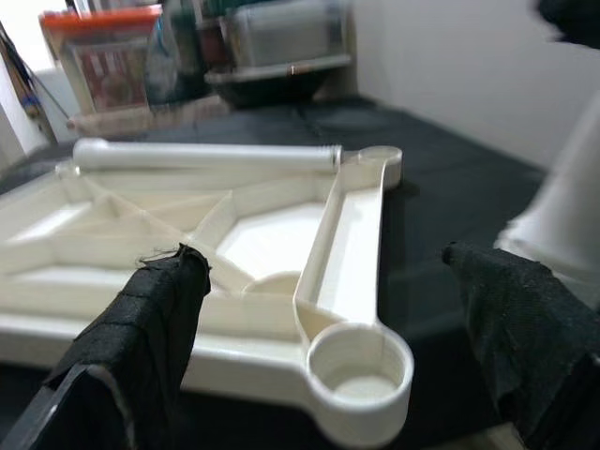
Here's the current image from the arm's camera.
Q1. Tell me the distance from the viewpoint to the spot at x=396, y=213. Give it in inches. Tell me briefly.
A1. The spot at x=396, y=213 lies at roughly 15.8in from the camera.

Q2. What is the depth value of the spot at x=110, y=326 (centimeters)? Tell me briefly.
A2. The estimated depth of the spot at x=110, y=326 from the camera is 6.6cm.

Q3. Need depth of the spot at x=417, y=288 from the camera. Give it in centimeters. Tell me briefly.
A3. Seen from the camera, the spot at x=417, y=288 lies at a depth of 28.7cm.

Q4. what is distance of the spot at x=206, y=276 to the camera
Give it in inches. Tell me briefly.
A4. Seen from the camera, the spot at x=206, y=276 lies at a depth of 4.0in.

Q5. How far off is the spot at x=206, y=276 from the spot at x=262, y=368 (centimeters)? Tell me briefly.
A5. The actual distance between the spot at x=262, y=368 and the spot at x=206, y=276 is close to 10.5cm.

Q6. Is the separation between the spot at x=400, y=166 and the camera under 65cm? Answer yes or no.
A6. Yes

